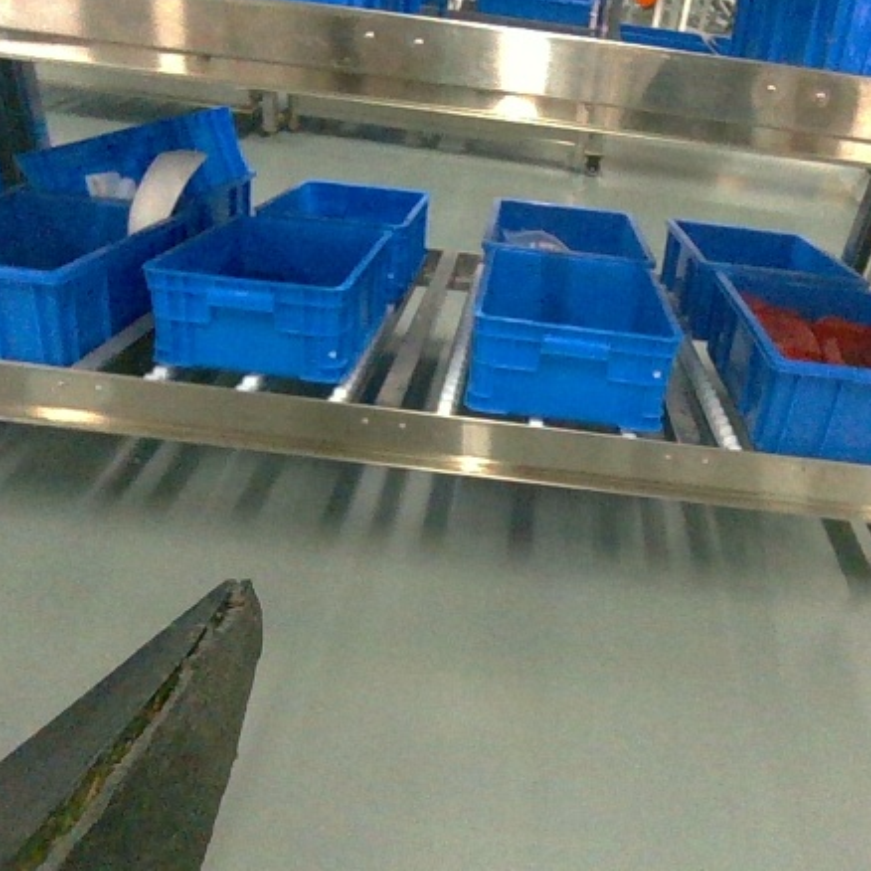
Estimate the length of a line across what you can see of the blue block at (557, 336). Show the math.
Actual span ≈ 30.9 cm
Opposite edges: (474, 327), (676, 351)
Span in the image = √((676 − 474)² + (351 − 327)²) = 203 px
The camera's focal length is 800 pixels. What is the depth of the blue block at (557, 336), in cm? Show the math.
Distance from the camera = focal length × actual span ÷ span in the image = 800 × 30.9 ÷ 203 = 121.8 cm
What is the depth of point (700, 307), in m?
1.689
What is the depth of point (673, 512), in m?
1.635
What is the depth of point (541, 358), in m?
1.228
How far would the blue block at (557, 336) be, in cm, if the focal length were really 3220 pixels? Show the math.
Distance from the camera = focal length × actual span ÷ span in the image = 3220 × 30.9 ÷ 203 = 490.1 cm
